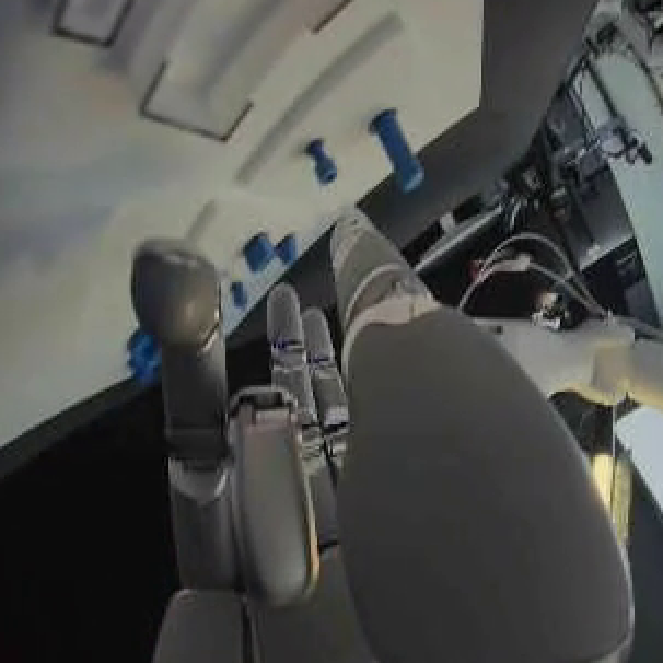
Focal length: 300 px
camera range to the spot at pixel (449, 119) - 9.3 in
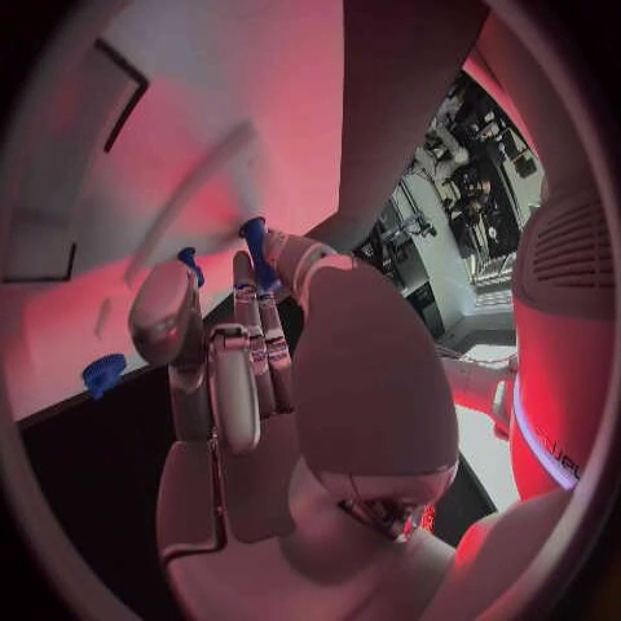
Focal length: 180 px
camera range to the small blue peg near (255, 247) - 4.6 in
